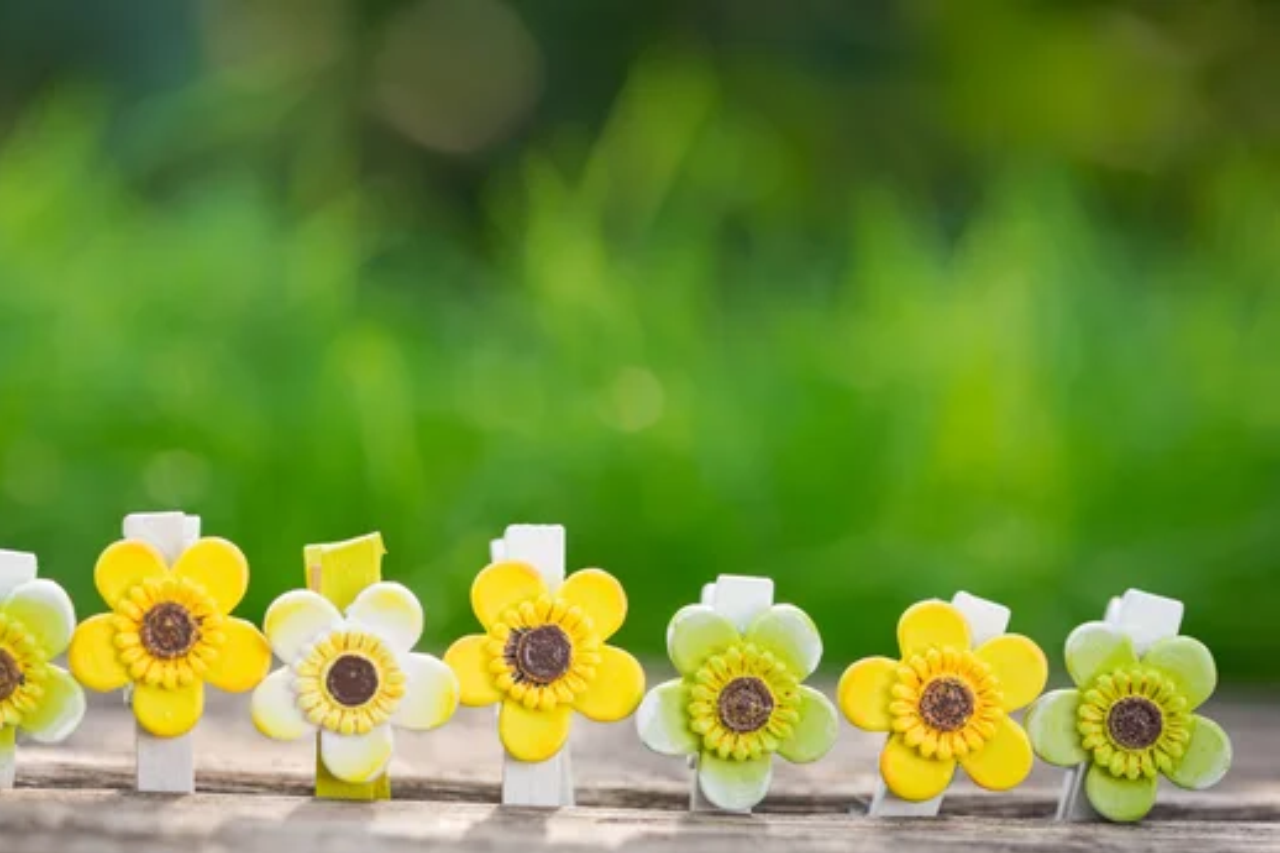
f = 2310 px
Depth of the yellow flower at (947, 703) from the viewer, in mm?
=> 293 mm.
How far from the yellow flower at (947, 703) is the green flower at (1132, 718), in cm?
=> 2.4 cm.
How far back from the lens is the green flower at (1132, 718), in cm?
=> 29.5 cm.
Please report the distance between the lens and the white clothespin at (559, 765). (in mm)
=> 295 mm.
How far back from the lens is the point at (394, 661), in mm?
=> 290 mm.
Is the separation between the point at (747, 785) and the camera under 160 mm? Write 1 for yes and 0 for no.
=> 0
